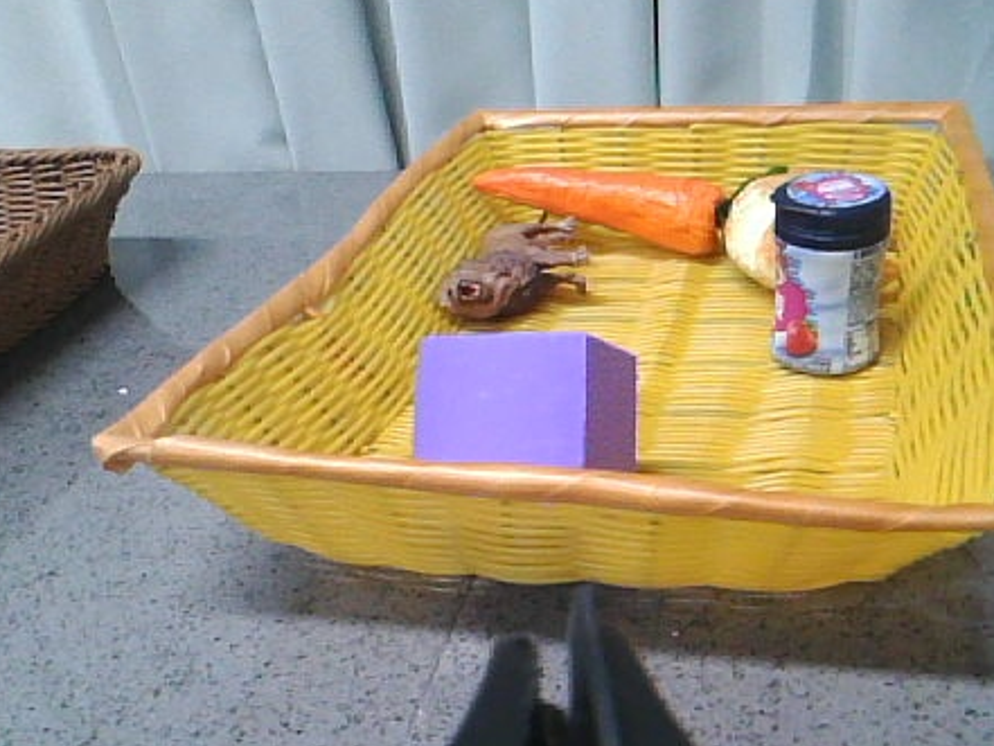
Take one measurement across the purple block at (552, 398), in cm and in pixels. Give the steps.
Actual size ≈ 7.8 cm
Edge pixels: (416, 393), (637, 402)
Size in the image = √((637 - 416)² + (402 - 393)²) = 221 px
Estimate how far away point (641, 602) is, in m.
0.38
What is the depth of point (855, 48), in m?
0.73
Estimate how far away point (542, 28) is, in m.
0.76
